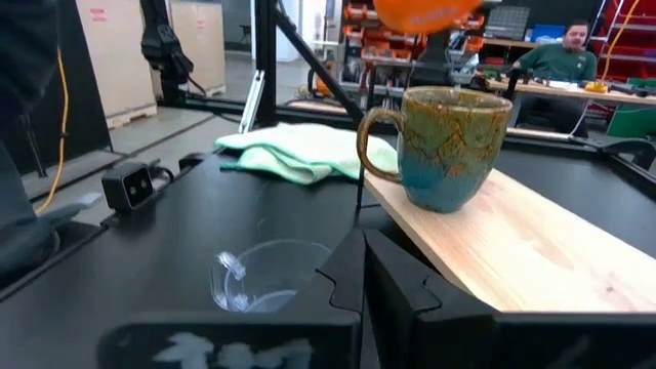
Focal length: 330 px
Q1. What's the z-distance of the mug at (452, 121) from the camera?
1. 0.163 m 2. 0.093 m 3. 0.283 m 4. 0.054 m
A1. 3. 0.283 m

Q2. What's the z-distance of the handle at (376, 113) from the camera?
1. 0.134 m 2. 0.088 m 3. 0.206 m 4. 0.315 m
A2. 4. 0.315 m

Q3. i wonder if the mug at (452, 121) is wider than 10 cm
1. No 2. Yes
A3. 2. Yes

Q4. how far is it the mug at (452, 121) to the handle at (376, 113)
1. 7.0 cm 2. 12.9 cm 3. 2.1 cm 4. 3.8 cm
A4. 1. 7.0 cm

